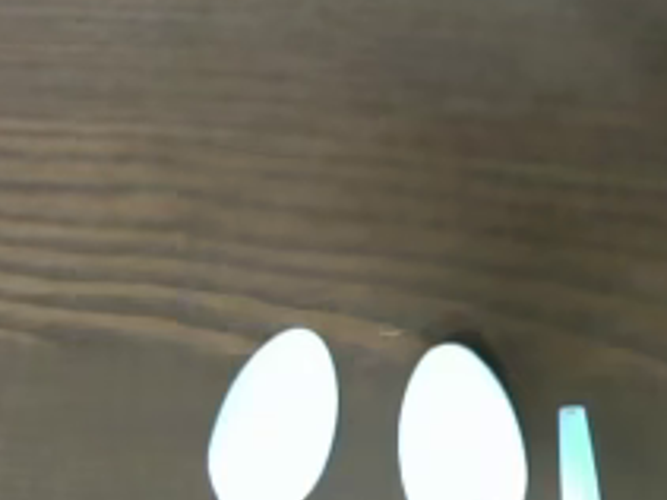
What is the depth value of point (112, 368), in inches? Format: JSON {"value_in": 14.0}
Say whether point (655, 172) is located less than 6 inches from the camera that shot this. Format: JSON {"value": false}
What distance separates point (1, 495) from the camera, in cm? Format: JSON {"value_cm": 35.1}
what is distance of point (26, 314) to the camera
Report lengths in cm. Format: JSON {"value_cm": 37.0}
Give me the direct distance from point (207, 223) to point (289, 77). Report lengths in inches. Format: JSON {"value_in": 2.3}
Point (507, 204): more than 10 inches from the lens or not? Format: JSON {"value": true}
